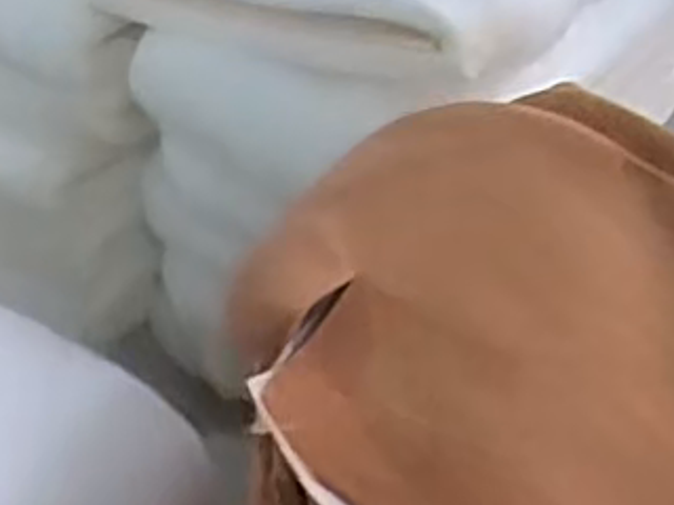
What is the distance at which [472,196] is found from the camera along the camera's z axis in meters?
0.535

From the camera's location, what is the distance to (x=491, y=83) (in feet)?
2.087

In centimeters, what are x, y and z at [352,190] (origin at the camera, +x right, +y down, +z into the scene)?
(0.7, -2.6, 52.9)

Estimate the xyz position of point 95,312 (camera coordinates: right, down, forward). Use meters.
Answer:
(-0.159, 0.039, 0.869)

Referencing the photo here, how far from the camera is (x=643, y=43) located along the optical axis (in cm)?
94.8

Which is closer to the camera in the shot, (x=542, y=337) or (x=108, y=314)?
(x=542, y=337)

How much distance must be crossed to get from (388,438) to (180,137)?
322mm

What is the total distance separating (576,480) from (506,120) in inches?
7.40

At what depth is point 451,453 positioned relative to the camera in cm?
44.2

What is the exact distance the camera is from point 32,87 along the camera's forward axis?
765 millimetres

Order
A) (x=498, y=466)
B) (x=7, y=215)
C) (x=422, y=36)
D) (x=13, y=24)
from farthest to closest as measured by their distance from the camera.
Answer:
(x=7, y=215)
(x=13, y=24)
(x=422, y=36)
(x=498, y=466)

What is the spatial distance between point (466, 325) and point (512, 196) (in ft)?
0.273

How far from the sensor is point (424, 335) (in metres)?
0.478

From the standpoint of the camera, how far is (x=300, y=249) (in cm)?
50.5

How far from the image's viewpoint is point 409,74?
642 millimetres

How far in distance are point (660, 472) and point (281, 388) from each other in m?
0.142

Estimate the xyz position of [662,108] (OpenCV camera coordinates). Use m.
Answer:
(0.263, -0.116, 1.025)

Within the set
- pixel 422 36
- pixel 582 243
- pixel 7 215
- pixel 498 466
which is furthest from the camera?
pixel 7 215

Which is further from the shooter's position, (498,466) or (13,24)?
(13,24)

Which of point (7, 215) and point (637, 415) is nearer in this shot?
point (637, 415)

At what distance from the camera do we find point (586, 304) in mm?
513

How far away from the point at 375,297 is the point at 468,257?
4.4 centimetres

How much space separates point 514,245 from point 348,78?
0.566 feet
